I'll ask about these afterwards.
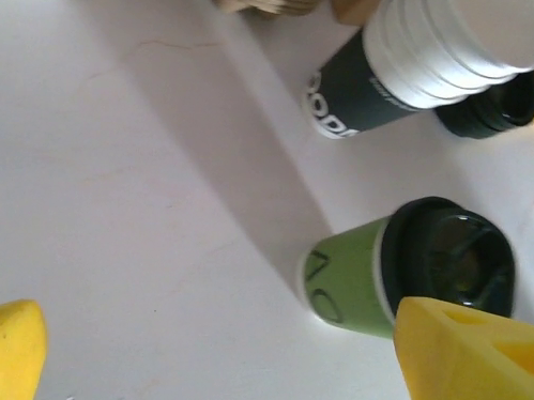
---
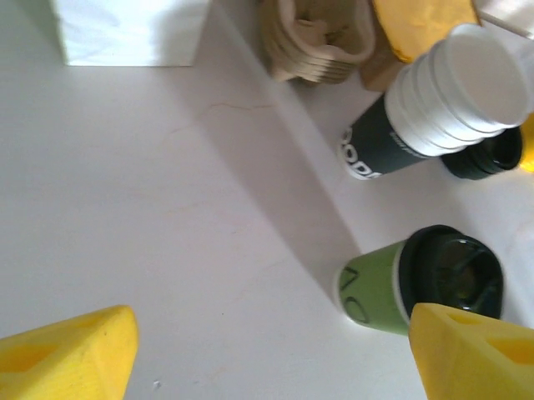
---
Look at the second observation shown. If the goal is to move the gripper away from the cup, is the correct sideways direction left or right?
Left

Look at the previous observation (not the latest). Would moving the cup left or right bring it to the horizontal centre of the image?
Left

